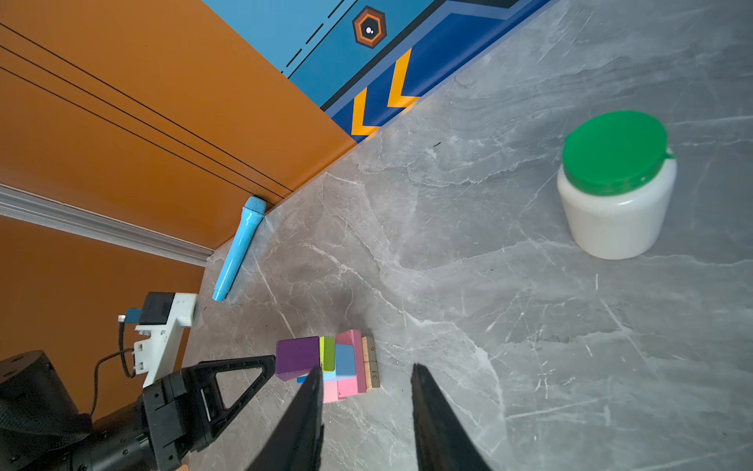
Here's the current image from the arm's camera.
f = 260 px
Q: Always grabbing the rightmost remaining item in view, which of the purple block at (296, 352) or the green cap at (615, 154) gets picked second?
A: the purple block
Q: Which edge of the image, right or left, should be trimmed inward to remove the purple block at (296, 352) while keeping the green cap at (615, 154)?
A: left
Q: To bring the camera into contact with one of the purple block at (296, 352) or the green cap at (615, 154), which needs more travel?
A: the purple block
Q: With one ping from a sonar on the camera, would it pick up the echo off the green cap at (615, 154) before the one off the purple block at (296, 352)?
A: yes
